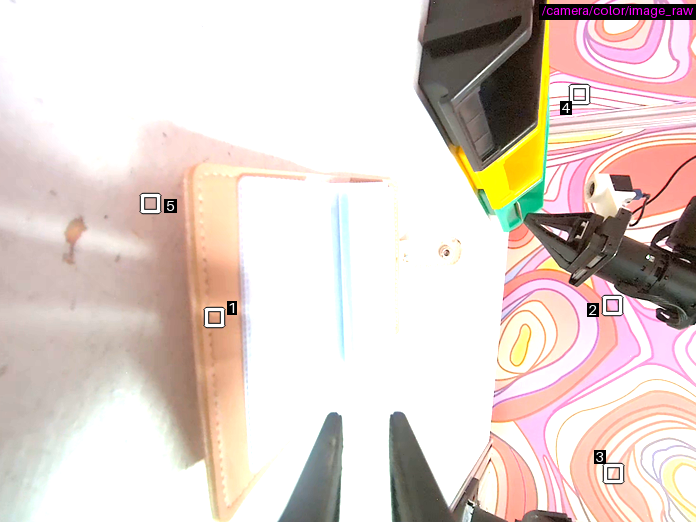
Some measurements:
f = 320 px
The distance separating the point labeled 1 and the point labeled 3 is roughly 86 centimetres.
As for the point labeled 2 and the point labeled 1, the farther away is the point labeled 2.
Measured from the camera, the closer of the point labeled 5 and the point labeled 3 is the point labeled 5.
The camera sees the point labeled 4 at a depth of 67 centimetres.
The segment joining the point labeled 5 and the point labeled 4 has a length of 89 centimetres.
